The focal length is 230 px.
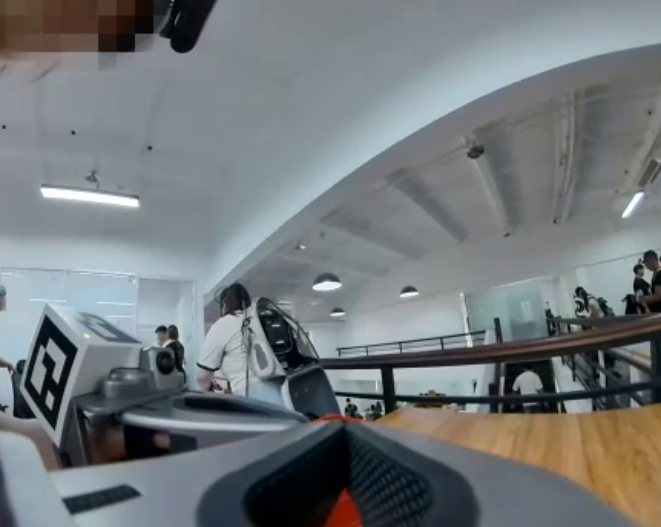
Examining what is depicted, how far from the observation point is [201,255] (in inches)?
156.59

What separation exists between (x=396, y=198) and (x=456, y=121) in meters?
2.94

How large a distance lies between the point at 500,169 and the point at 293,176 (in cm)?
339.2

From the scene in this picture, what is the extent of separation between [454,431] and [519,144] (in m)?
3.92

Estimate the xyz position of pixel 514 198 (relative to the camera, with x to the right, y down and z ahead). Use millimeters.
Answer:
(3643, -1486, 3939)

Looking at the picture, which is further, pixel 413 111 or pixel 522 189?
pixel 522 189

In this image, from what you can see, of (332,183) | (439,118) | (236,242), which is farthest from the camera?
(236,242)

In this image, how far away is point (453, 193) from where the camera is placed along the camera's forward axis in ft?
13.21

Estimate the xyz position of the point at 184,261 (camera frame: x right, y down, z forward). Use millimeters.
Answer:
(-2528, -119, 3770)

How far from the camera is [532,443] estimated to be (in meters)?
0.34

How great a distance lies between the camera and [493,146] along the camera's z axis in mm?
2820

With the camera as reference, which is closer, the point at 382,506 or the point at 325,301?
the point at 382,506

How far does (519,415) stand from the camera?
515mm

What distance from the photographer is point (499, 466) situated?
0.05 metres

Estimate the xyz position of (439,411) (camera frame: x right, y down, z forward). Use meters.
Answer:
(0.434, 0.575, 0.735)

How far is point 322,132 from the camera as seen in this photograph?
1847 millimetres

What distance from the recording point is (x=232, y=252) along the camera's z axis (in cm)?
297.8

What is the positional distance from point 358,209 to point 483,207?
2.72 meters

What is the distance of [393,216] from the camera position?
460.8cm

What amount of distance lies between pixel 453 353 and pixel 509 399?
31.4 centimetres

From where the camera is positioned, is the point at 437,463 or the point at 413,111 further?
the point at 413,111

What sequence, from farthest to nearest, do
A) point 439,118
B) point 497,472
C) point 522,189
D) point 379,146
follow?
point 522,189 > point 379,146 > point 439,118 > point 497,472

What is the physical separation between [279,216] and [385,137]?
115.0 centimetres
